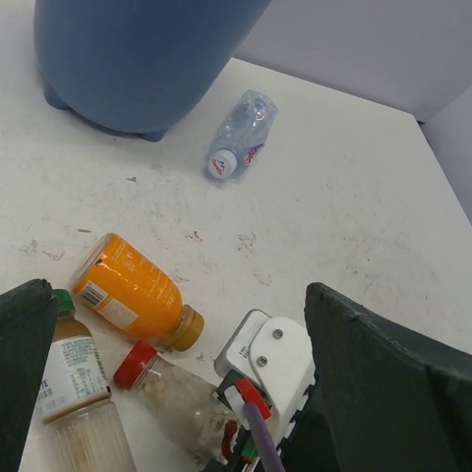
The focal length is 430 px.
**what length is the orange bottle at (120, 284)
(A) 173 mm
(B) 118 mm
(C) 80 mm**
B

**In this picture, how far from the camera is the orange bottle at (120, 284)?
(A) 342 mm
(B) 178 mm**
A

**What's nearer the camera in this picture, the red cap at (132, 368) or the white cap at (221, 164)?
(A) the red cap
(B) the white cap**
A

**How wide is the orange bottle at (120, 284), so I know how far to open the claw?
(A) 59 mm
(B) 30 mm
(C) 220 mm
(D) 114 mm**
A

